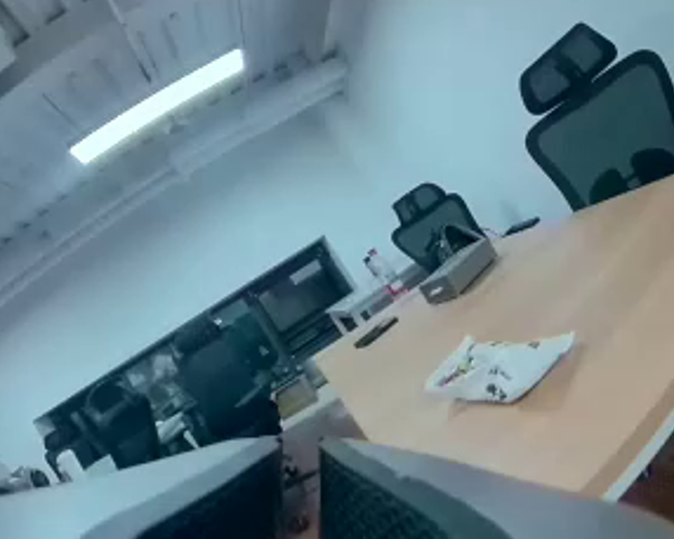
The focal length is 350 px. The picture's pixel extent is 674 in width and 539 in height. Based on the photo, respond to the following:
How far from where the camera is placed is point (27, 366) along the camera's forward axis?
9.147ft

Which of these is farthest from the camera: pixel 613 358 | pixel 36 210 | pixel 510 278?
pixel 36 210

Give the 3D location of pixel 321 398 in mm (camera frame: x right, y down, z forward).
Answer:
(-136, 1266, 3357)

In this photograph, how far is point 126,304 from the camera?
3033 millimetres

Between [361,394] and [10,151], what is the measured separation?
2.92 meters

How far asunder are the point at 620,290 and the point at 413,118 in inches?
97.98

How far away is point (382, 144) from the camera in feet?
10.54

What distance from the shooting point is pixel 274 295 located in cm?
363.2

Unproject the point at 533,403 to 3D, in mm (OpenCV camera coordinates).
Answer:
(206, 137, 338)

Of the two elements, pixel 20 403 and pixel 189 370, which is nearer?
pixel 189 370

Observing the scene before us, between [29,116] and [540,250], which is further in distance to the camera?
[29,116]

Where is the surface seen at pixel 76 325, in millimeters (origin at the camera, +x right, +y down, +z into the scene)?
(-2533, 560, 2927)

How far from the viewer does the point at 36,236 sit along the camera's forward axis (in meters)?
2.50

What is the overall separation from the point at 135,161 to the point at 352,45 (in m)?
2.07

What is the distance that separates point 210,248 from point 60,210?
4.699ft

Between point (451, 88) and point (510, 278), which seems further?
point (451, 88)

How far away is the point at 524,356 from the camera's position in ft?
1.24

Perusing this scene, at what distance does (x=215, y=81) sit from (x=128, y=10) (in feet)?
2.17

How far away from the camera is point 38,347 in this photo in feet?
9.29

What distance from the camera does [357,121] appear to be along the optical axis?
3290 mm

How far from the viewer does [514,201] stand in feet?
7.22

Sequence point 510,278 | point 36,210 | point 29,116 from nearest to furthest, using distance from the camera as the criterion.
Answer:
point 510,278 < point 29,116 < point 36,210

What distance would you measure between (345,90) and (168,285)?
2501mm
